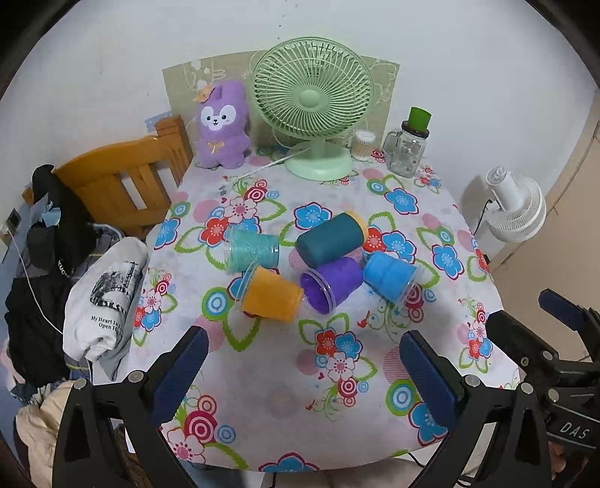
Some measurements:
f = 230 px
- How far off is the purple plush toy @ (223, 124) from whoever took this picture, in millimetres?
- Roughly 448 millimetres
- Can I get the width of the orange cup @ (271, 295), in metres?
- Roughly 0.071 metres
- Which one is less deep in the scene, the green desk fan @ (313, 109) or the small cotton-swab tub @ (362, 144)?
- The green desk fan
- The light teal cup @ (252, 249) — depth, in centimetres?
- Roughly 33.5 centimetres
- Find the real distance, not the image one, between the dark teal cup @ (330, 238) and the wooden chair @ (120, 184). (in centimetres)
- Roughly 76.0 centimetres
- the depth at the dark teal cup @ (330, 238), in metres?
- Roughly 0.358 metres
